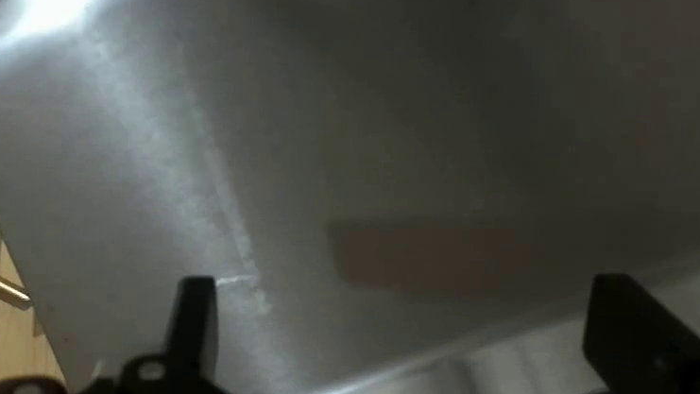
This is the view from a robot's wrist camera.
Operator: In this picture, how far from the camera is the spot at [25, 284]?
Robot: 201 mm.
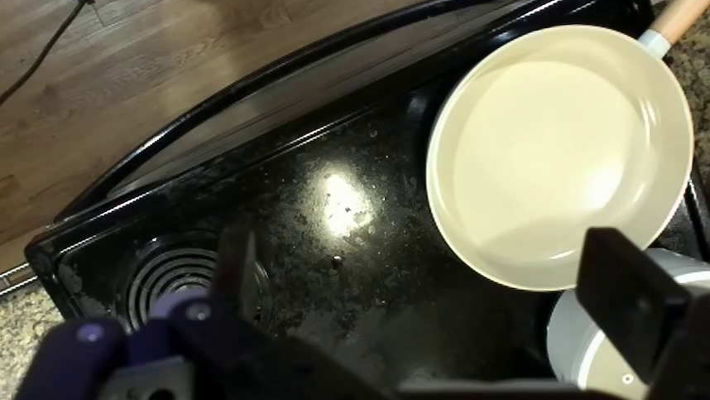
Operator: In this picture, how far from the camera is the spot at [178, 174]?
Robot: 663 mm.
